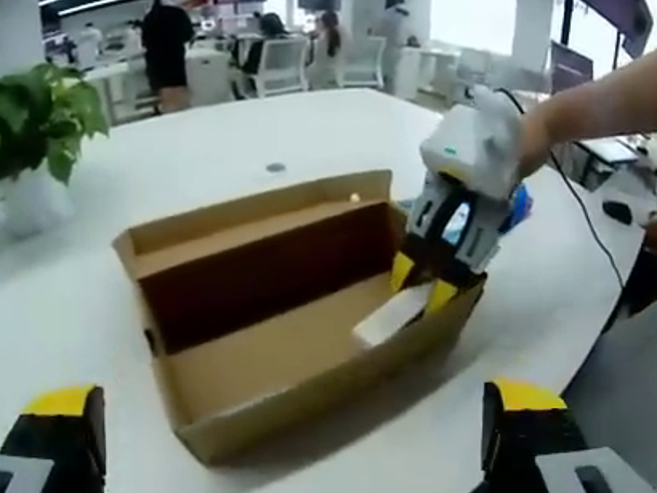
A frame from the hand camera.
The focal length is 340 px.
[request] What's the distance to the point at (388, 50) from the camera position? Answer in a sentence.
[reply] The point at (388, 50) lies at roughly 10.6 feet from the camera.
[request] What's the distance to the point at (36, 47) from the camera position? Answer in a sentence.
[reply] The point at (36, 47) lies at roughly 9.7 feet from the camera.
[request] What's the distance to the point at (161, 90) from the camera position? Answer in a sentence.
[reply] The point at (161, 90) lies at roughly 7.7 feet from the camera.
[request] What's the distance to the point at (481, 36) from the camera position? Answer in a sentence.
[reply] The point at (481, 36) lies at roughly 13.4 feet from the camera.
